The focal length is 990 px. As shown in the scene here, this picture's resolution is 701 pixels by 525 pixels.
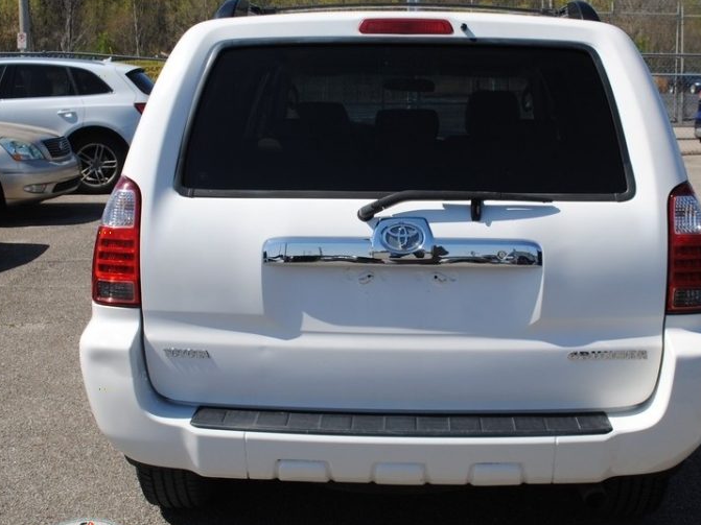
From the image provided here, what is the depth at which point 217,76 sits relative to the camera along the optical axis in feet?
10.8

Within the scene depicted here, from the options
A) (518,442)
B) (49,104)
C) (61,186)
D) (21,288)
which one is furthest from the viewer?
(49,104)

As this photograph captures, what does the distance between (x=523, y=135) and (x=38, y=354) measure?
154 inches

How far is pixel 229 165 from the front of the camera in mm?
3187

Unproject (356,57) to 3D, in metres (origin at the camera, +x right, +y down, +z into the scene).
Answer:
(0.02, -0.69, 3.32)

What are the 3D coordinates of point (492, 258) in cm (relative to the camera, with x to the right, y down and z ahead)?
(43, -1, 299)

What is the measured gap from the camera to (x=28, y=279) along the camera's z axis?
8303 millimetres

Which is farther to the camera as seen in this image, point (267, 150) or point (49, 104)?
point (49, 104)

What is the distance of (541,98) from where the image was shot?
11.0 ft

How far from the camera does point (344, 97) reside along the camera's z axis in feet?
11.2

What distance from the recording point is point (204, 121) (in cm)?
324

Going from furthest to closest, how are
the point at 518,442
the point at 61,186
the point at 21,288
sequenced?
the point at 61,186 → the point at 21,288 → the point at 518,442

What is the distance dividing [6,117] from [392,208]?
11.7 metres

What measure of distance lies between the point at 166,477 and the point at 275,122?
1337 mm

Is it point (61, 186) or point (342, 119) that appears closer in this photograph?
point (342, 119)

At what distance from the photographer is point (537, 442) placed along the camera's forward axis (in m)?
2.97

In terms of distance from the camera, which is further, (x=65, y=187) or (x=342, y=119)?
(x=65, y=187)

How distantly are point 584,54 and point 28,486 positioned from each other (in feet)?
9.32

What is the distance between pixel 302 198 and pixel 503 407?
91 centimetres

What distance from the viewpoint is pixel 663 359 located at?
306 centimetres

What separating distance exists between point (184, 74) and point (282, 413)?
1150 mm

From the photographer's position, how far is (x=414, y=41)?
3.26m

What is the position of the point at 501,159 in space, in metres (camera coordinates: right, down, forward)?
(0.49, -0.34, 3.20)
